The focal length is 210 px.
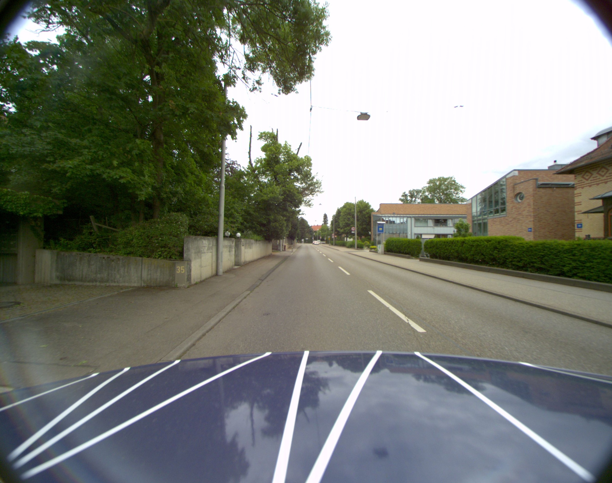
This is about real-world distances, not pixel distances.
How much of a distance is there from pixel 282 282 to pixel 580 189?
70.8 feet

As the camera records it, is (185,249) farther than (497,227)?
No

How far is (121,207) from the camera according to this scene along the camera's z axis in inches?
294

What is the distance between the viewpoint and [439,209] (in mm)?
45988

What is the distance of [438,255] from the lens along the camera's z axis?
1425 cm

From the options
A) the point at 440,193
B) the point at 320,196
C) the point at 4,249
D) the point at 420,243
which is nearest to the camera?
the point at 4,249

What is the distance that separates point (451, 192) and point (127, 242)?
239 ft

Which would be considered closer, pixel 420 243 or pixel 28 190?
pixel 28 190

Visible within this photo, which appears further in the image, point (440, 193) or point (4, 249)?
point (440, 193)

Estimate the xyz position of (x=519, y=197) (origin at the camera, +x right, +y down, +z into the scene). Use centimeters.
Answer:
(1929, -418, 1957)

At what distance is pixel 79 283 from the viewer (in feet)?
22.2

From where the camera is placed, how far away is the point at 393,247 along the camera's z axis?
2156 centimetres

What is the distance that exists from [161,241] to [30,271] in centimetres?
441

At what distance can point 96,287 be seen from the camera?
6720 mm

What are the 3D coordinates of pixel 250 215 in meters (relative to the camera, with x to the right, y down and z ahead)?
(-4.65, -2.36, 17.74)

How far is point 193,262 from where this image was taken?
7.10m

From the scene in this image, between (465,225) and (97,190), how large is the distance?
2518 centimetres

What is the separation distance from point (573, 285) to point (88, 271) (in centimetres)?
1522

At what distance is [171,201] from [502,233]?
27.4 metres

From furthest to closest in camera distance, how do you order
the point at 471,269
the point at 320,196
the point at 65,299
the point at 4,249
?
1. the point at 320,196
2. the point at 471,269
3. the point at 4,249
4. the point at 65,299

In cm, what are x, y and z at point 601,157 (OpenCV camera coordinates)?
(1861, -546, 1357)

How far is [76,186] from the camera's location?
5991 mm

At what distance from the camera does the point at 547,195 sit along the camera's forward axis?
18.0 meters
